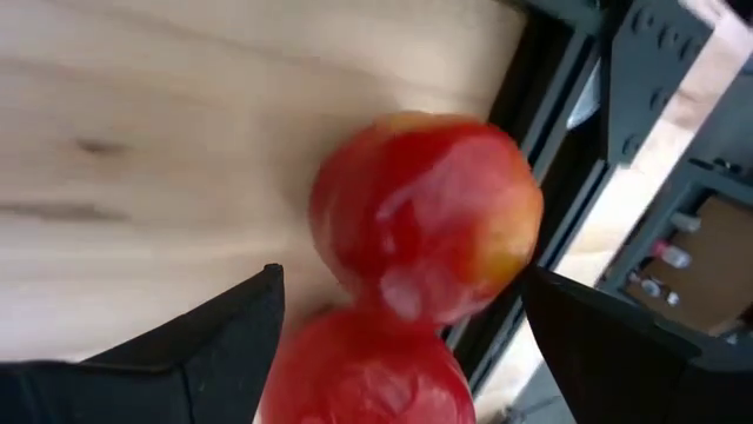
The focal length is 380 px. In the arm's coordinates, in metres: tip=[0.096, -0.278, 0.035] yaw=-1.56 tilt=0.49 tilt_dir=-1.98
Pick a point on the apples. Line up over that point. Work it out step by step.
Apples: at (430, 224)
Where the gripper would land: (410, 277)
Error right in the picture ≈ 0.001 m
Error up in the picture ≈ 0.021 m
Picture right, in the arm's axes = (cos(yaw), sin(yaw)) = (cos(-1.56), sin(-1.56)) = (0.011, -1.000)
Picture up, in the arm's axes = (-sin(yaw), cos(yaw)) = (1.000, 0.011)
Move = error right × picture right + error up × picture up = 0.001 × (0.011, -1.000) + 0.021 × (1.000, 0.011) = (0.021, -0.001) m
Goal = tip + move = (0.096, -0.278) + (0.021, -0.001) = (0.117, -0.279) m
Length of the move = √(0.021² + (-0.001)²) = 0.021 m
Lined up already (within 0.02 m)? 0.021 ≥ 0.02, so no
